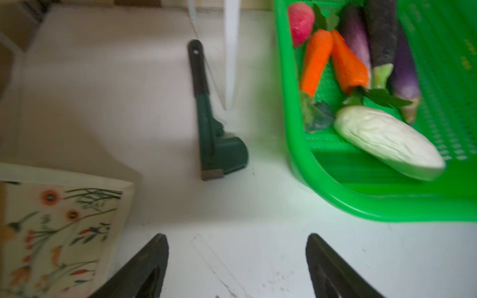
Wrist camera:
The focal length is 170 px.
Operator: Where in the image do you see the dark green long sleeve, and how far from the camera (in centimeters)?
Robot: Not visible.
